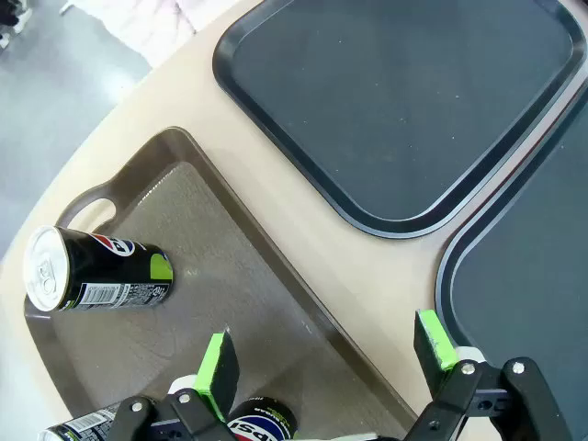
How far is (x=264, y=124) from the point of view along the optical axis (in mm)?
265

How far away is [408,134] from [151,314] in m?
0.262

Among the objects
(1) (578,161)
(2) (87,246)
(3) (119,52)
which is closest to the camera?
(2) (87,246)

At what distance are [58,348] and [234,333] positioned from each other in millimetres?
222

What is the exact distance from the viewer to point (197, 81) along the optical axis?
0.294 metres

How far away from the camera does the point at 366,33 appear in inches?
10.25

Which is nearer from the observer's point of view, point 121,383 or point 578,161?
point 578,161

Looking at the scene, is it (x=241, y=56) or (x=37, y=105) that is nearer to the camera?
(x=241, y=56)

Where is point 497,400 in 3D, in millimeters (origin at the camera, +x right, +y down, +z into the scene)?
(58, 50, 73)

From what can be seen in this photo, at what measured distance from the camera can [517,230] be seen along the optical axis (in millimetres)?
216

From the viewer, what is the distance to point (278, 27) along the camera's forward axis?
0.279 meters

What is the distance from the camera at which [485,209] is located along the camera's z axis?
224mm

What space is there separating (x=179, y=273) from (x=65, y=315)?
0.532 ft

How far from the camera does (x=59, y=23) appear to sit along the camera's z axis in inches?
49.78

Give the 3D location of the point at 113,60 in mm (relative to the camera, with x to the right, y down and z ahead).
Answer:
(-731, -667, 1095)

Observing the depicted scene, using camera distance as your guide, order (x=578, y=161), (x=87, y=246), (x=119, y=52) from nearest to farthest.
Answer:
(x=87, y=246)
(x=578, y=161)
(x=119, y=52)

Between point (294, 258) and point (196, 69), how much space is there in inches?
8.24

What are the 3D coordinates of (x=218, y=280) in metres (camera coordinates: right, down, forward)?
(-0.060, 0.044, 0.258)

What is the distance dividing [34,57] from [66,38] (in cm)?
29.7

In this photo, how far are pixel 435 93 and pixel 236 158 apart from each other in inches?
6.89

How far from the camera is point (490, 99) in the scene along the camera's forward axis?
0.232 metres

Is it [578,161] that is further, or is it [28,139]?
[28,139]

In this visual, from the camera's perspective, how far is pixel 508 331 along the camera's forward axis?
207 millimetres
